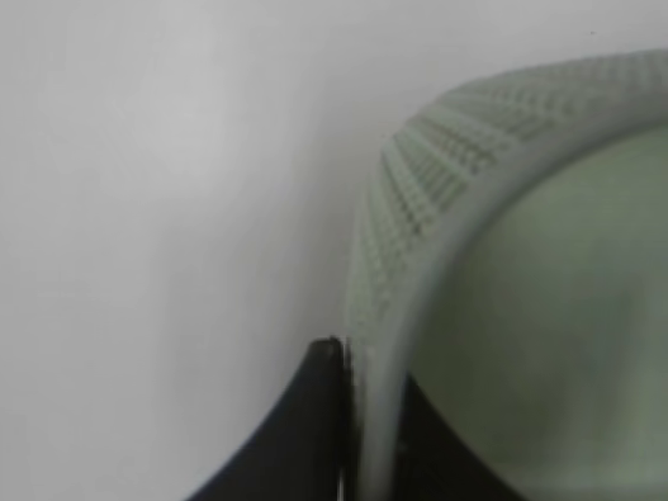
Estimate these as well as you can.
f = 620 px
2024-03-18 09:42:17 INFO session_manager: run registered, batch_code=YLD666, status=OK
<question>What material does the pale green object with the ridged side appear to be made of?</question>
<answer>It appears to be made of plastic.</answer>
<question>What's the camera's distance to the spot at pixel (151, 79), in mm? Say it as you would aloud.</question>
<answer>One hundred ninety millimetres</answer>
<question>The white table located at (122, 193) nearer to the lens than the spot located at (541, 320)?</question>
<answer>No</answer>
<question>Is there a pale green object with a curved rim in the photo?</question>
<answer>Yes, a pale green object with a curved rim is visible on the right side.</answer>
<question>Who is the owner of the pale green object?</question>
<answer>The photo does not show who owns the pale green object, so this cannot be determined.</answer>
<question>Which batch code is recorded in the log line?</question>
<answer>The batch code is YLD666.</answer>
